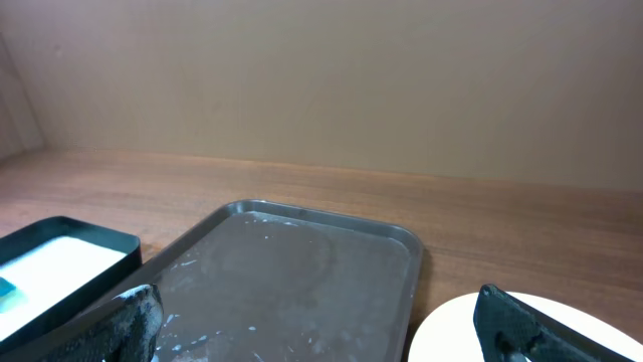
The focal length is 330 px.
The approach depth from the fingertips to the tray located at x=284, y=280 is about 21.0 centimeters.
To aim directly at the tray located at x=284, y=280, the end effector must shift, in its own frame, down.
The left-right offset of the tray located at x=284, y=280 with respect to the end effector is 3.9 centimeters to the left.
